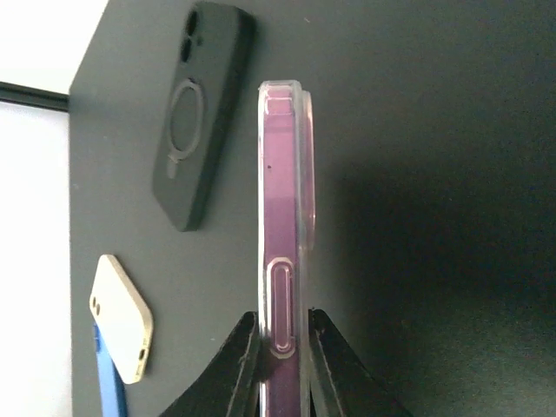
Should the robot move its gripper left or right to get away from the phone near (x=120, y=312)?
right
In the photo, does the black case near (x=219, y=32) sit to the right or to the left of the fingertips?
left
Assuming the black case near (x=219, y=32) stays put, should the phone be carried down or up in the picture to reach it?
up
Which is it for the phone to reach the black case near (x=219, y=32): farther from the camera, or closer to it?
closer
